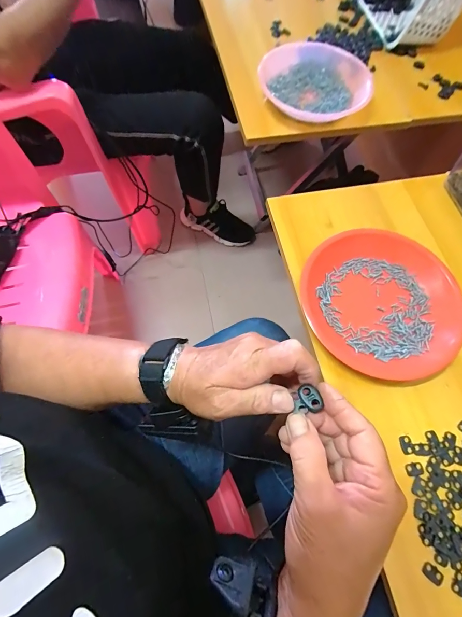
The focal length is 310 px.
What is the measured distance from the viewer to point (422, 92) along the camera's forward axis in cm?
55.6

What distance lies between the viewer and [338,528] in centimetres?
18.0

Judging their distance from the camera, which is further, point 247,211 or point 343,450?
point 247,211

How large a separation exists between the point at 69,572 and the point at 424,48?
90.5 centimetres

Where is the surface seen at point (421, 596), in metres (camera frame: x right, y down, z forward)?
(0.174, 0.262, 0.283)

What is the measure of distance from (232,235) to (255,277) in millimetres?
157

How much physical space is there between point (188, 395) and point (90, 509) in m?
0.098

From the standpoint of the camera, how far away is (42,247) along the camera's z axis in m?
0.665

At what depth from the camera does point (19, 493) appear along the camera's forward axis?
0.180 meters

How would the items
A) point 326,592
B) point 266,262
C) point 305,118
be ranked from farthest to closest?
point 266,262 > point 305,118 > point 326,592

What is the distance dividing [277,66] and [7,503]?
0.675m

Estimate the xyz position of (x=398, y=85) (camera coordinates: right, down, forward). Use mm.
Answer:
(301, -400, 558)

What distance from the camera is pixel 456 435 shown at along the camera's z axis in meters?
0.338

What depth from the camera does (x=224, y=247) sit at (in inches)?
39.78

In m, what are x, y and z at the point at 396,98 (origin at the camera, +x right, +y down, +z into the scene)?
(0.291, -0.368, 0.544)

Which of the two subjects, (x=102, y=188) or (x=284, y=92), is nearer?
(x=284, y=92)

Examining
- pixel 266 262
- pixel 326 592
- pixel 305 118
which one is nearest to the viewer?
pixel 326 592

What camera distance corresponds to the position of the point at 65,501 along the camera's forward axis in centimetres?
19.8

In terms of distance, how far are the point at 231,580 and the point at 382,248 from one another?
0.382m

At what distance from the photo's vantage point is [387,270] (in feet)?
1.344

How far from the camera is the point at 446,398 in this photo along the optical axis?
0.354m

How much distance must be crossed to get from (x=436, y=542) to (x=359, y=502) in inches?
7.61

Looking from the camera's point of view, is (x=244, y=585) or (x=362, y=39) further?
(x=362, y=39)
